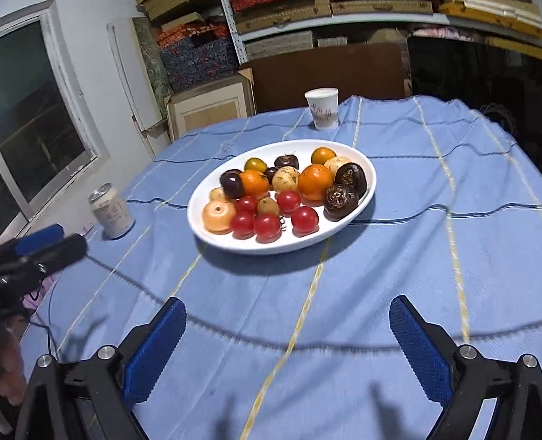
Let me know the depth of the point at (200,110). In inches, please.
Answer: The point at (200,110) sits about 57.4 inches away.
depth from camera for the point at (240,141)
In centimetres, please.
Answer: Maybe 59.4 centimetres.
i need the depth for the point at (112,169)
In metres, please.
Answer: Estimated at 1.294 metres.
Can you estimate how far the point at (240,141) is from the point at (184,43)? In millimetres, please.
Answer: About 1345 millimetres.
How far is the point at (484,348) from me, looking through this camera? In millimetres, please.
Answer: The camera is 132 millimetres from the point at (484,348).
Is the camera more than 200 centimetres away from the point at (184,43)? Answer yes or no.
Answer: no
